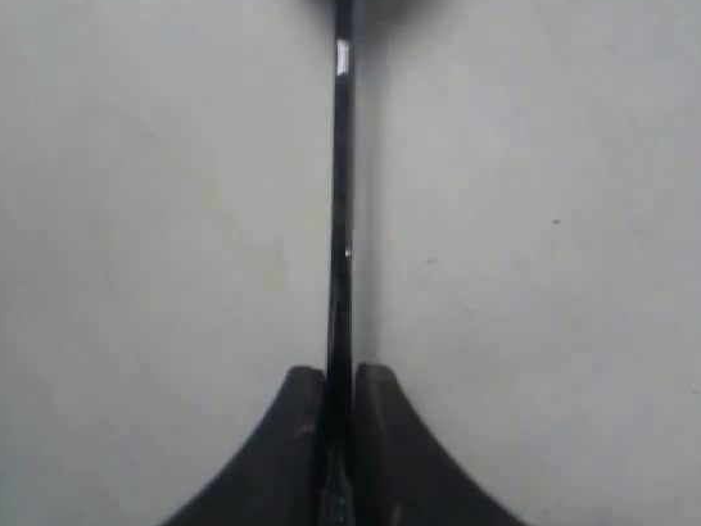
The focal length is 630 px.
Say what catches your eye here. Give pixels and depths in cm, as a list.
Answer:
- spoon (342,205): 12.5 cm

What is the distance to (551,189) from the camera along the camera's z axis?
4.94 inches

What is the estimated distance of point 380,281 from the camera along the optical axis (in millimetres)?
130

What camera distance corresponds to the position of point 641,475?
0.142 metres

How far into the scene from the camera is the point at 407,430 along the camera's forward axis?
9.3 centimetres

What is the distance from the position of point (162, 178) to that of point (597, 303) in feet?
0.300

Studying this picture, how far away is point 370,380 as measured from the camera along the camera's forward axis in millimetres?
109

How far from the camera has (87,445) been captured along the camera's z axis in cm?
13.8

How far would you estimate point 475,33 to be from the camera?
4.62 inches

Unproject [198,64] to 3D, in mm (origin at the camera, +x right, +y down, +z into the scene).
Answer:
(-29, -37, 118)

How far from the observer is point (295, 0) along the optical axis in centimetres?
11.5

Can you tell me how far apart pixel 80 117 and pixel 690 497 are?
5.96 inches

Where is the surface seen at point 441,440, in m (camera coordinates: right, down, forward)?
(0.020, 0.039, 0.139)

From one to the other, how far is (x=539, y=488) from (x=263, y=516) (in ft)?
0.297

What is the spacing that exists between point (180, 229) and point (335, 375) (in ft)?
0.143
